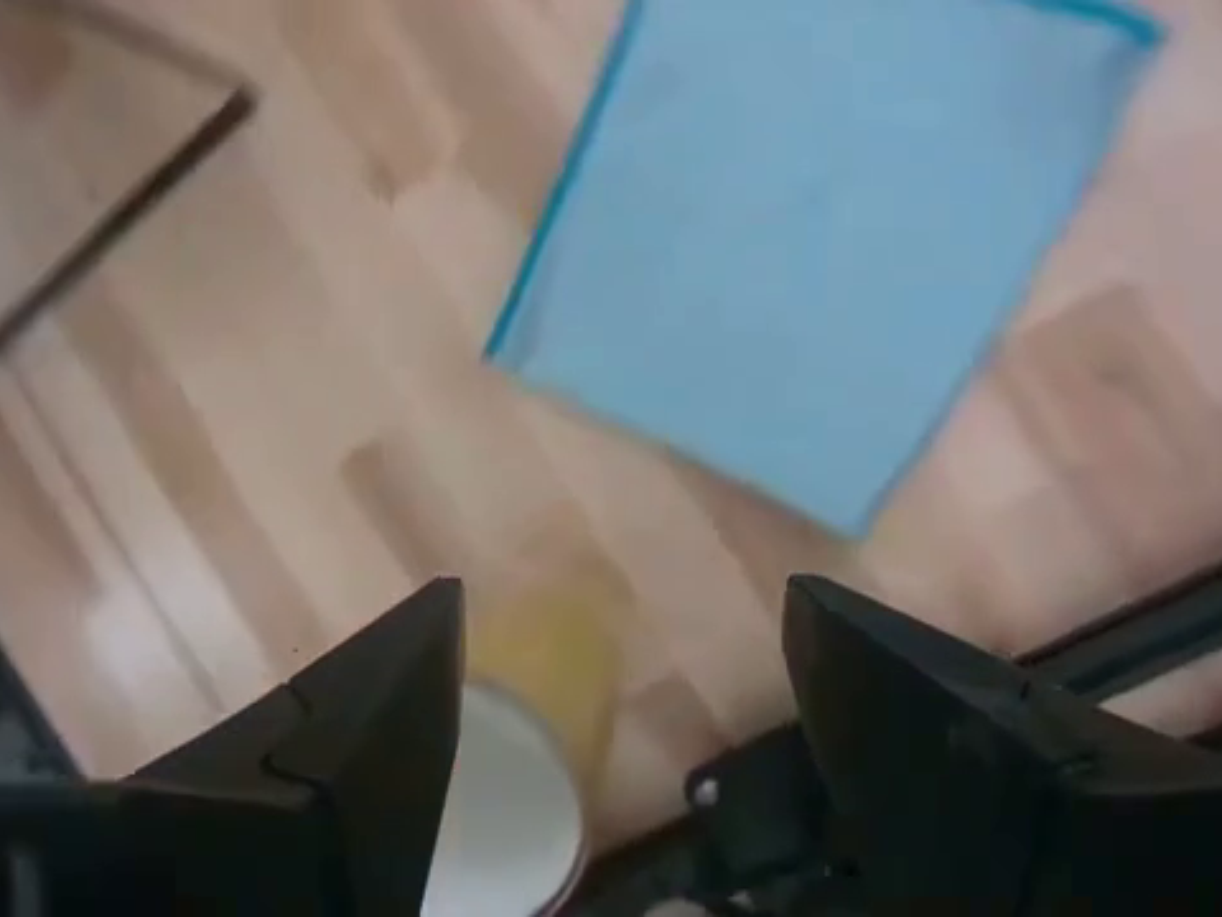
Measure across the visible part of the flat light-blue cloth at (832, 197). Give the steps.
True size ≈ 17.5 cm
Endpoints: (598, 85), (1028, 290)
Size in the image = √((1028 − 598)² + (290 − 85)²) = 476 px
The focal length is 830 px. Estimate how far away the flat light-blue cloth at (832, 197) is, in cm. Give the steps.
Depth = focal length × true size / size in the image = 830 × 17.5 / 476 = 30.5 cm
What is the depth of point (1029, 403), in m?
0.301
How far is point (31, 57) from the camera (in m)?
0.383
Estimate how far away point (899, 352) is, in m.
0.303
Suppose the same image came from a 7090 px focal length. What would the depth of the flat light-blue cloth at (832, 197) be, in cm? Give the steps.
Depth = focal length × true size / size in the image = 7090 × 17.5 / 476 = 260.7 cm
